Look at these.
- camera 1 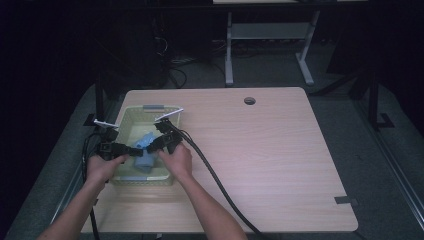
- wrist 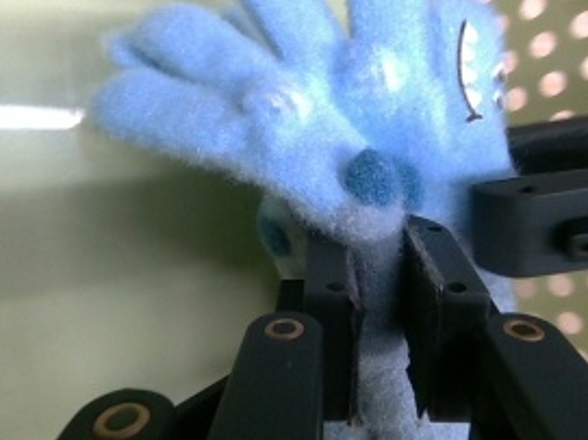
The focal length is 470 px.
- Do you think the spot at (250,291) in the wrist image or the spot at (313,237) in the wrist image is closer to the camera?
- The spot at (313,237) in the wrist image.
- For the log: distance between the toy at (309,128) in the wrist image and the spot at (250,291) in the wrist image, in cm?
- 8.2 centimetres.
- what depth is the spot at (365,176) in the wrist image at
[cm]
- 8.9 centimetres.
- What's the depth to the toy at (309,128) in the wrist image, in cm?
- 8.8 centimetres.
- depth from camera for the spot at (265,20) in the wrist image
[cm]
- 9.4 centimetres.
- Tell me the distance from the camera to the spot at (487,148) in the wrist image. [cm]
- 9.2 centimetres.
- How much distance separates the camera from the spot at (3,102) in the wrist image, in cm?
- 13.0 centimetres.
